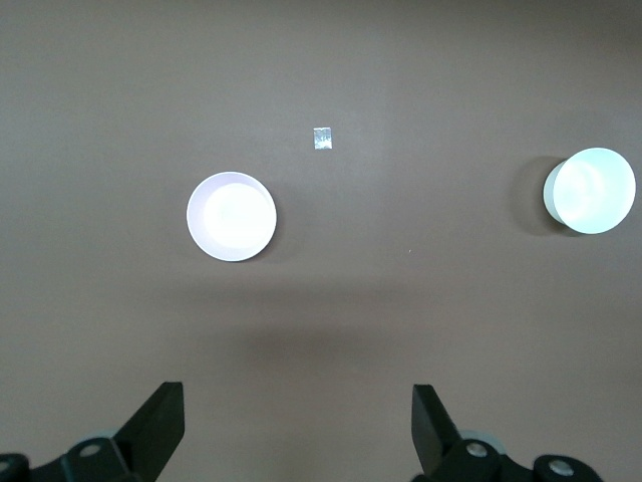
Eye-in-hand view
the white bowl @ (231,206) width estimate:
12.3 cm
